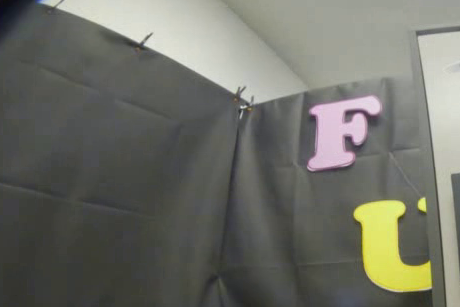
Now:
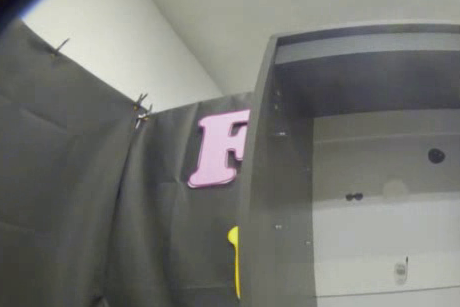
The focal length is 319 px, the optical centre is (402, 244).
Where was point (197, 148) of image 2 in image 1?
[312, 134]
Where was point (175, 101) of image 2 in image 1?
[274, 92]
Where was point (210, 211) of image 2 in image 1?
[333, 192]
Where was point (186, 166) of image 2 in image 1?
[303, 151]
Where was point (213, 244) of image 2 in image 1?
[338, 222]
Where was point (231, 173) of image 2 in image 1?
[350, 157]
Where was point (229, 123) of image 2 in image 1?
[341, 111]
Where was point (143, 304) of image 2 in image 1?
[263, 282]
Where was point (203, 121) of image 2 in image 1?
[314, 109]
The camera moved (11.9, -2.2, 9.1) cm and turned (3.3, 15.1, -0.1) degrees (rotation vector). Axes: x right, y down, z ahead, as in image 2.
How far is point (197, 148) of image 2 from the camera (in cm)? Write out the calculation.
Same point in image 1: (312, 134)
Lens distortion: too large to triangulate
Depth ≈ 100.2 cm
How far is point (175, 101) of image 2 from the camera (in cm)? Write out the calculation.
Same point in image 1: (274, 92)
Lens distortion: too large to triangulate
Depth ≈ 172.7 cm
